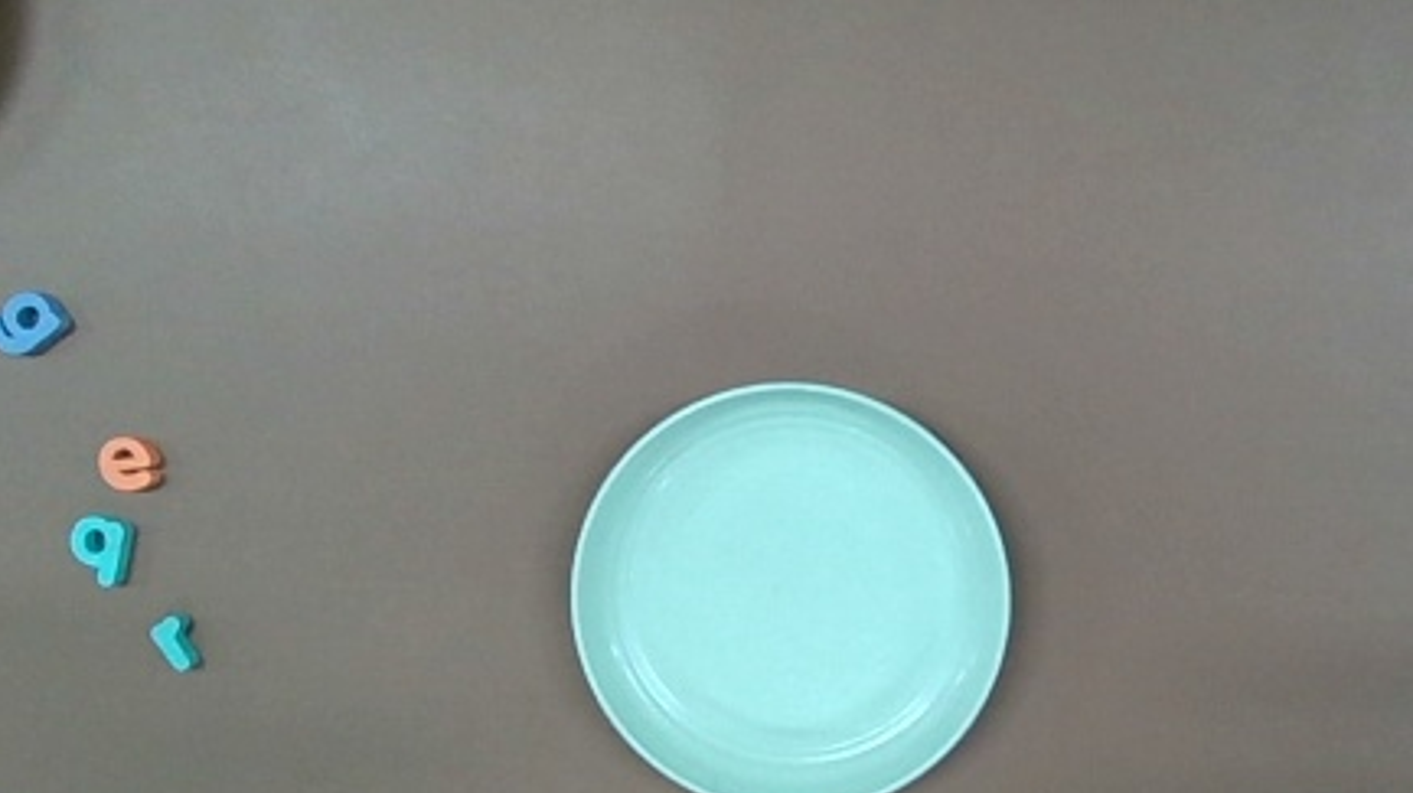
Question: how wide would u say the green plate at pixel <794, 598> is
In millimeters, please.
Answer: 200 mm

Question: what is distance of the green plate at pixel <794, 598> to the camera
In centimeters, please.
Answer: 59.2 cm

